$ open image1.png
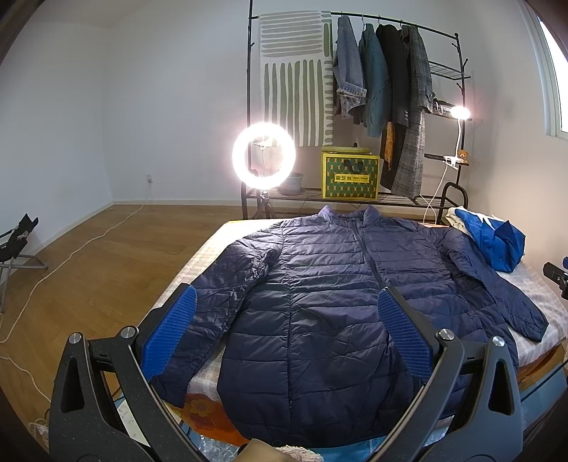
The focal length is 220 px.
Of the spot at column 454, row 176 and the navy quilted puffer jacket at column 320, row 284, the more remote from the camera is the spot at column 454, row 176.
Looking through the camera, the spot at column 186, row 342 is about 33.7 centimeters away.
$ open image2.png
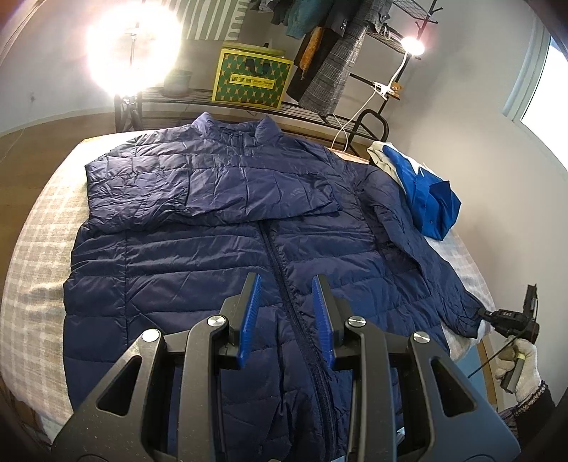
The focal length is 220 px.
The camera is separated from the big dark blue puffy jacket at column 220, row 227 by 31.2 centimeters.
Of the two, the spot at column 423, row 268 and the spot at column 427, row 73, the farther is the spot at column 427, row 73.
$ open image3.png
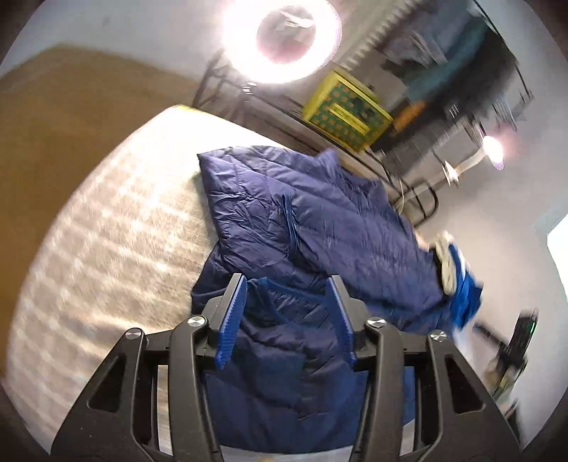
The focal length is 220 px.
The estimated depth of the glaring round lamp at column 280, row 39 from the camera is 37.5 centimeters.
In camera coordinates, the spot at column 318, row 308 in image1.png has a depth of 38.7 centimeters.
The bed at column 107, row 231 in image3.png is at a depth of 19.8 centimeters.
